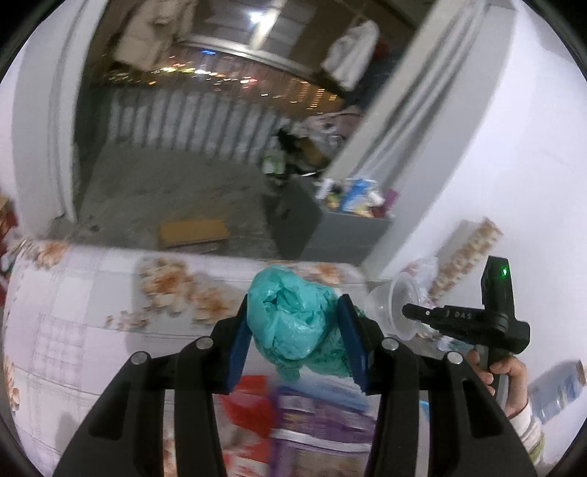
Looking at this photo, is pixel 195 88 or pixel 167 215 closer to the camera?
pixel 167 215

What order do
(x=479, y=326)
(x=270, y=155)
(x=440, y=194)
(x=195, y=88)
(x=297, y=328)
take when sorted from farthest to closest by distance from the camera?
1. (x=270, y=155)
2. (x=195, y=88)
3. (x=440, y=194)
4. (x=479, y=326)
5. (x=297, y=328)

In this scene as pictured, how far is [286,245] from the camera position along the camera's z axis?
122.3 cm

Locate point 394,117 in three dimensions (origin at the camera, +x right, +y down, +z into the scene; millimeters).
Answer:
(608, -773, 1100)

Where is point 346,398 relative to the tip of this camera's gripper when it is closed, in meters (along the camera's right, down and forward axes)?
(0.073, 0.172, 0.120)

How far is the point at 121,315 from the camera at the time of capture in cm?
25.3

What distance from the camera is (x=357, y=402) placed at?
246 mm

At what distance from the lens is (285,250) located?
122.4 centimetres

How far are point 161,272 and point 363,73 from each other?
175.8 cm

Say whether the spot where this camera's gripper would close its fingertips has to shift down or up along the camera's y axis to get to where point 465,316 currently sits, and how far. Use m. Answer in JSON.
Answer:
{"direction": "down", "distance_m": 0.041}

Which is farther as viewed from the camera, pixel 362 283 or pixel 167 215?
pixel 167 215

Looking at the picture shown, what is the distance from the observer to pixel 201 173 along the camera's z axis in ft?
5.353

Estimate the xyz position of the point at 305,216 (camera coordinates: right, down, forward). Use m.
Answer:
(0.060, -0.140, 1.071)

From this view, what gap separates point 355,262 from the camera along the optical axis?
1.417 meters

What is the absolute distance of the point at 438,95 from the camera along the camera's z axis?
0.955m

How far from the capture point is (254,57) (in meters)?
1.443

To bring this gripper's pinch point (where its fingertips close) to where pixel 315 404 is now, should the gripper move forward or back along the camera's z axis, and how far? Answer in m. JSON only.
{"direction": "forward", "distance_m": 0.083}

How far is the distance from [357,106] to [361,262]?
112.5cm

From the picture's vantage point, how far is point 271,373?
11.64 inches

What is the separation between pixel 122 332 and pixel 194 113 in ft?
6.694

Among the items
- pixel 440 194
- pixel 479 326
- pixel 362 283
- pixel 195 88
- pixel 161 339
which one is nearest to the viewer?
pixel 479 326

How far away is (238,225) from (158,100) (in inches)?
57.15

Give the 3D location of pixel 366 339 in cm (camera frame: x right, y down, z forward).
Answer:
(2.8, 3.6, 7.9)

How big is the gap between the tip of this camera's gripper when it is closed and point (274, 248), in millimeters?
1149

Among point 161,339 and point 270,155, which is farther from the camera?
point 270,155

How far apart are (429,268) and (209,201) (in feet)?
5.153

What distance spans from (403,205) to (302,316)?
1.426 m
